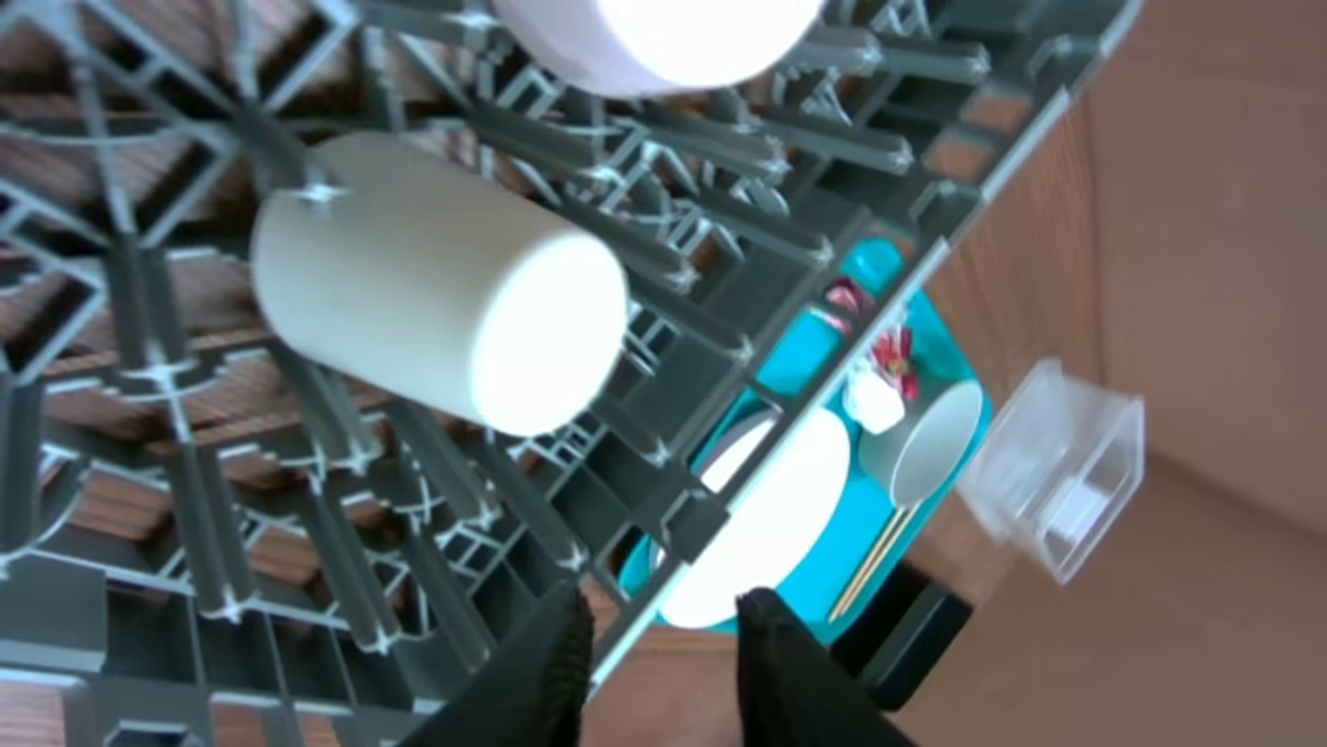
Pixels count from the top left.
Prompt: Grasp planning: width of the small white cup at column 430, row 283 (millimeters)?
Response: 63 millimeters

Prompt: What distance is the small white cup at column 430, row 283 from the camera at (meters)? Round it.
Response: 0.16 meters

